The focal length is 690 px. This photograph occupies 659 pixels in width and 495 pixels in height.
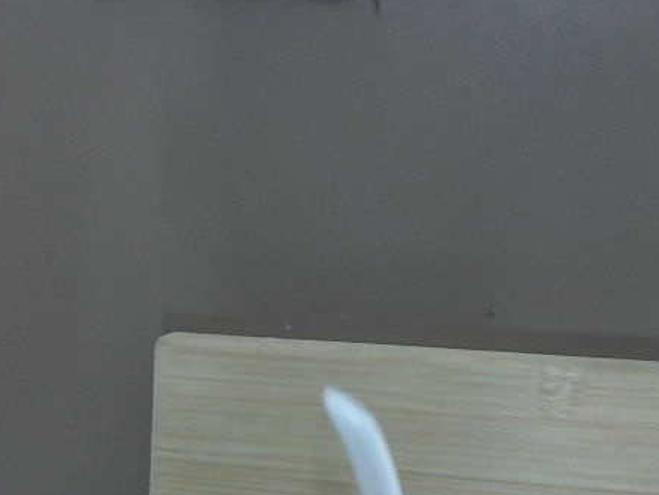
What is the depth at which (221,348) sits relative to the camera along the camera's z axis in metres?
0.25

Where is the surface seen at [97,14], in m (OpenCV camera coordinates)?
(-0.091, -0.092, 0.273)

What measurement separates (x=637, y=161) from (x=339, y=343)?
125 mm

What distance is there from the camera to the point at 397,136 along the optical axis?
256 millimetres

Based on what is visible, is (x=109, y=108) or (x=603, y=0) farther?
(x=109, y=108)

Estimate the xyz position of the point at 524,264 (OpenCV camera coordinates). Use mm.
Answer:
(71, 6, 249)

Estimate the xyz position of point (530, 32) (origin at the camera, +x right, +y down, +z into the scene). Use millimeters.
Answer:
(72, -78, 248)

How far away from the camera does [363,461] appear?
0.632ft

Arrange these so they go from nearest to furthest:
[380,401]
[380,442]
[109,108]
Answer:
[380,442] → [380,401] → [109,108]

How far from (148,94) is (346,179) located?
0.09 meters

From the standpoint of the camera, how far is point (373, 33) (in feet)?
0.84

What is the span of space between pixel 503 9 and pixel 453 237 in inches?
3.33

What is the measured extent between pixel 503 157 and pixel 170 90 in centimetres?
12.9

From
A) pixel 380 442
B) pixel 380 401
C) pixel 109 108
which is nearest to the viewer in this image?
pixel 380 442

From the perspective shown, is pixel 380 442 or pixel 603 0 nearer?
pixel 380 442

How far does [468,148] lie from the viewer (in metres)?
0.25

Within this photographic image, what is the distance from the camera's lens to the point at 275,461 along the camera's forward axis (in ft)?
0.81

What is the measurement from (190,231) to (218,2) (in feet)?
0.29

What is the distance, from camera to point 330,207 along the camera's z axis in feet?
0.85

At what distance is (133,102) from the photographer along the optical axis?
27.2 centimetres

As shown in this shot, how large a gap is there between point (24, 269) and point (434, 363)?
0.549 feet

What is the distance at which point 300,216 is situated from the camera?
0.860ft

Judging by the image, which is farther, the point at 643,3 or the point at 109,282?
the point at 109,282
